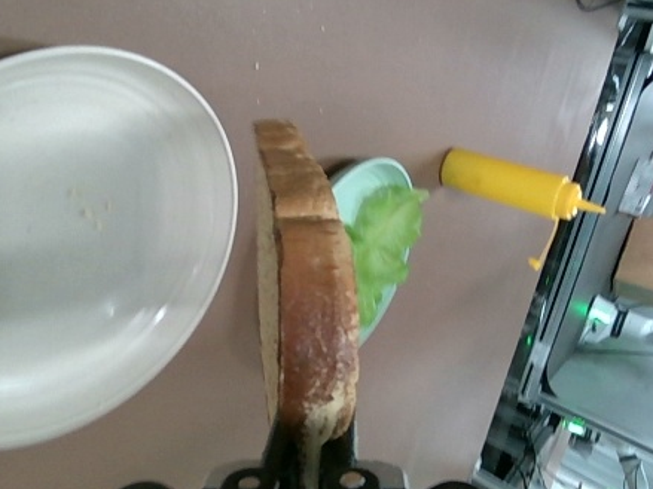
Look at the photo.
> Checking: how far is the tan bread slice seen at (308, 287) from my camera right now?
About 5.1 in from the camera.
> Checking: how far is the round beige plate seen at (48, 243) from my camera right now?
About 11.6 in from the camera.
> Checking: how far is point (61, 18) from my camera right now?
About 10.4 in from the camera.
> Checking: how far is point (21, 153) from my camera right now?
About 10.5 in from the camera.
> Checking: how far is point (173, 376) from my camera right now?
About 16.5 in from the camera.
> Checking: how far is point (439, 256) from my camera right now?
About 30.9 in from the camera.
